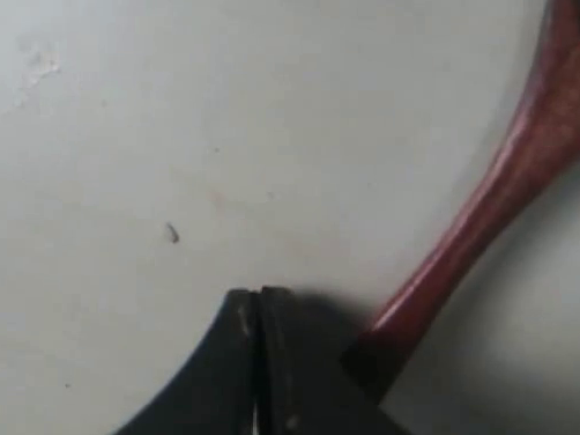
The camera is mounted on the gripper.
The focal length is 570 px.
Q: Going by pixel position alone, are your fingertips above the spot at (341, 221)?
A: no
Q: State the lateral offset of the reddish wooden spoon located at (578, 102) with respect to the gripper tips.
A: right 5.5 cm
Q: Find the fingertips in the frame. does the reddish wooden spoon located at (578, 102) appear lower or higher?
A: higher
